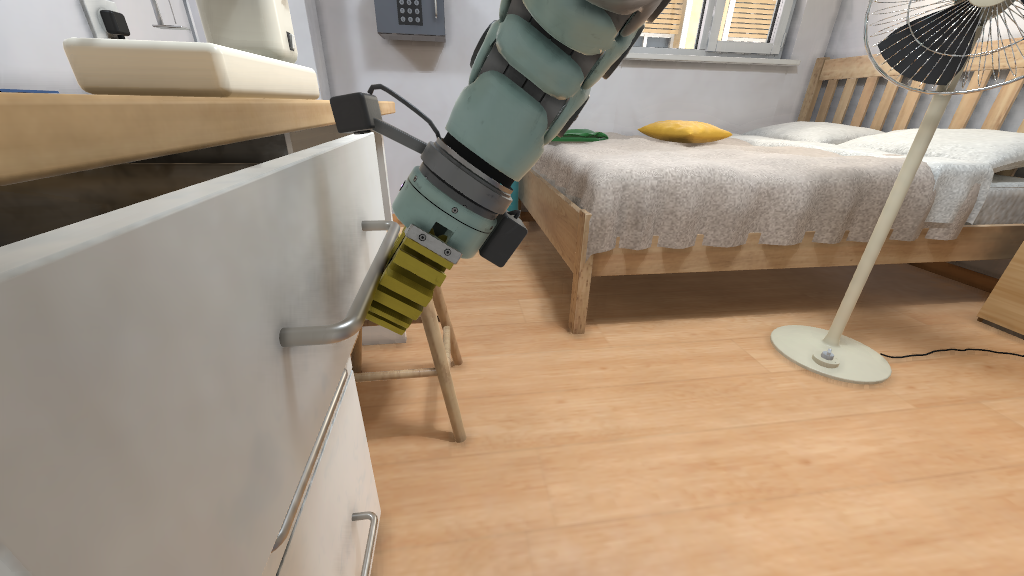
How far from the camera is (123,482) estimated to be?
0.333ft

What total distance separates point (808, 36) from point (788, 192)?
2.002 meters

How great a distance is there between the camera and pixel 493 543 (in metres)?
0.714

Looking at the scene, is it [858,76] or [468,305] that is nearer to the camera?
[468,305]

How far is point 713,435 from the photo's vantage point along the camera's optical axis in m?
0.961

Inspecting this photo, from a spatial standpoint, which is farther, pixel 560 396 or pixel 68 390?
pixel 560 396

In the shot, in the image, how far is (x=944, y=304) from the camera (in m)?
1.647

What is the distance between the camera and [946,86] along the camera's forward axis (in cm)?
94.0

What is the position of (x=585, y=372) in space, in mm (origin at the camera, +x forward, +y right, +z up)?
(1178, 226, -260)

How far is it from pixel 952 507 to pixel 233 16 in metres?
1.689

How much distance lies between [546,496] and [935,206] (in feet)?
5.612

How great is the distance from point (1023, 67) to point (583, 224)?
209.0 centimetres

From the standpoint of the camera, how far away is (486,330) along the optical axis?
1.385 meters

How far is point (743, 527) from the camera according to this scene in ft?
2.464

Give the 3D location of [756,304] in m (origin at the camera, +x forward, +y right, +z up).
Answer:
(1.612, 1.030, -0.069)

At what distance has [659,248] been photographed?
1.282 meters

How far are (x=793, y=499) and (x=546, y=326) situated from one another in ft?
2.710

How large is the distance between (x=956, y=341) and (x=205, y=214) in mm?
2129

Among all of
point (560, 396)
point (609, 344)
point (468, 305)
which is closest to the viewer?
point (560, 396)

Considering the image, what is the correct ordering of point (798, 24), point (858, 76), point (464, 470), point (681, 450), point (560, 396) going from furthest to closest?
point (798, 24) > point (858, 76) > point (560, 396) > point (681, 450) > point (464, 470)

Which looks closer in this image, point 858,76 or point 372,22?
point 372,22

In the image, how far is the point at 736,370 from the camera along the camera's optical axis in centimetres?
120.2

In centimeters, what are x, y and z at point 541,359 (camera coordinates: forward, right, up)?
(123.4, 9.5, -23.0)
